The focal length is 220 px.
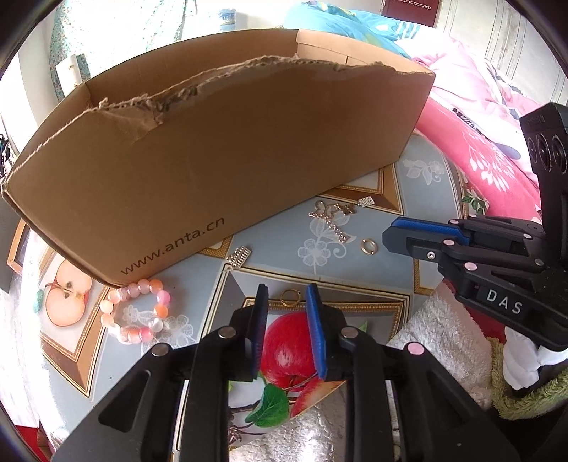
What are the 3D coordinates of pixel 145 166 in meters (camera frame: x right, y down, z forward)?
(-0.058, -0.030, 0.074)

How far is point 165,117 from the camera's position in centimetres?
6.3

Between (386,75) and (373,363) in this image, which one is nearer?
(373,363)

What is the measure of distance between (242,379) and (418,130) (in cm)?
36.0

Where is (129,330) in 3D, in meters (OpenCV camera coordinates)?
(-0.104, 0.061, 0.111)

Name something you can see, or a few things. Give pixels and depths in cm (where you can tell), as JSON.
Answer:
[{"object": "cardboard box", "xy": [231, 153], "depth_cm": 9.8}, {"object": "small gold ring", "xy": [289, 297]}, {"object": "patterned tablecloth", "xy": [373, 277], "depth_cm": 14.7}, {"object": "butterfly chain", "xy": [330, 219]}, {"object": "pink bead bracelet", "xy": [135, 311]}]

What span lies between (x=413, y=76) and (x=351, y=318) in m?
0.186

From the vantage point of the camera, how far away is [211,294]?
0.438ft

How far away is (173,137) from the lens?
72 millimetres

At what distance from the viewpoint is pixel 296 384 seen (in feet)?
0.357

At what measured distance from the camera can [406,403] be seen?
0.161ft

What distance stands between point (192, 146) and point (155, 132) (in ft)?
0.061

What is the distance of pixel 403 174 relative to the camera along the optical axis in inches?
8.20

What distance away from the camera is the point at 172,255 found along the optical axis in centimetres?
13.1

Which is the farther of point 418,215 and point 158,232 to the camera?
point 418,215

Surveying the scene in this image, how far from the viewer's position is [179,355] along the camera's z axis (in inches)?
2.81

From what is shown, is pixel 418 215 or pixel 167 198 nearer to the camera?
pixel 167 198

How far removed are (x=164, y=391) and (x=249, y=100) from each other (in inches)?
4.54
